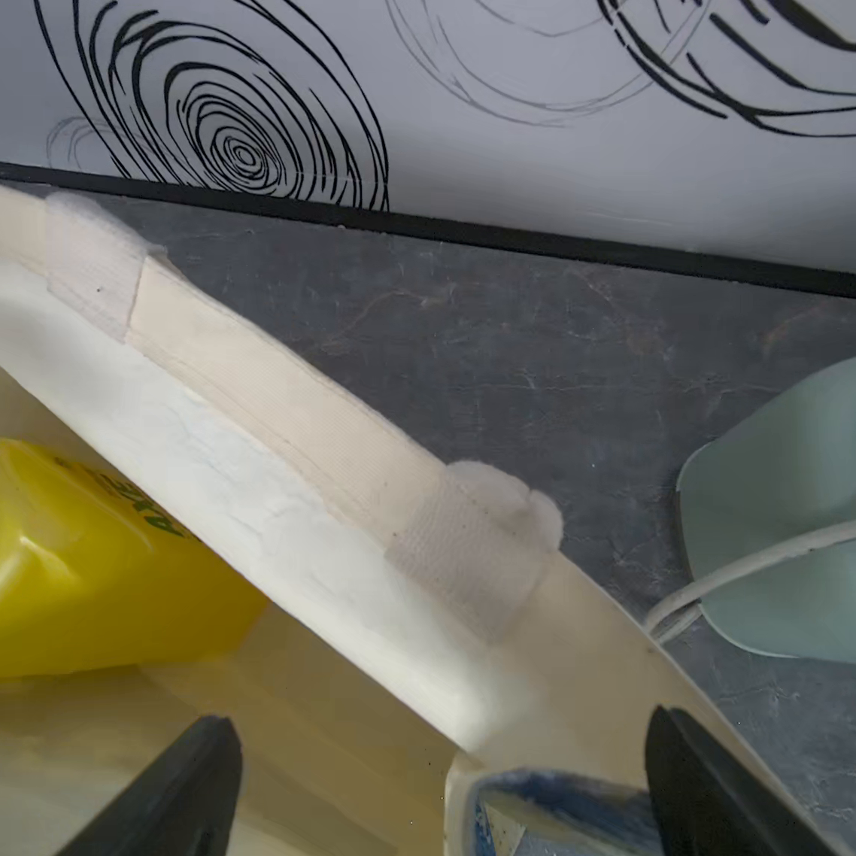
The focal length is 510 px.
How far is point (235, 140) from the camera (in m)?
0.48
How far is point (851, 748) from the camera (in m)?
0.32
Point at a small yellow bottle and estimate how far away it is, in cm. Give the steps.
Pixel: (26, 569)
Opposite edges: (9, 440), (29, 674)
Size in pixels = √((29 − 9)² + (674 − 440)²) = 235 px
Actual size ≈ 9.1 cm
Distance from the camera = focal length × actual size / size in pixels = 510 × 9.1 / 235 = 19.7 cm
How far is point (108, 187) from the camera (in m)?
0.54
